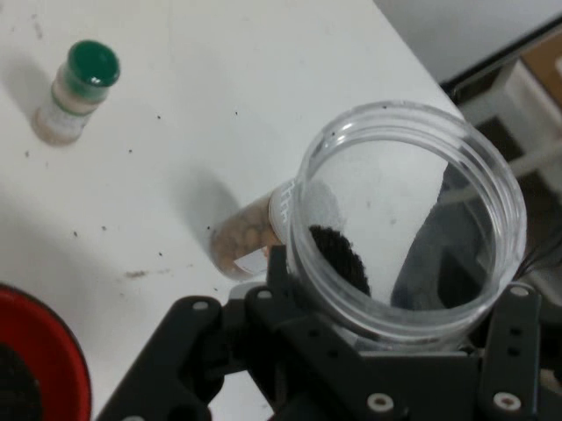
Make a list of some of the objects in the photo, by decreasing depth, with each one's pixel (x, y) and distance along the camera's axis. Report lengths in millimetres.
jar of brown nuts: [241, 245]; 463 mm
green lid spice bottle: [84, 81]; 374 mm
red bowl: [49, 350]; 356 mm

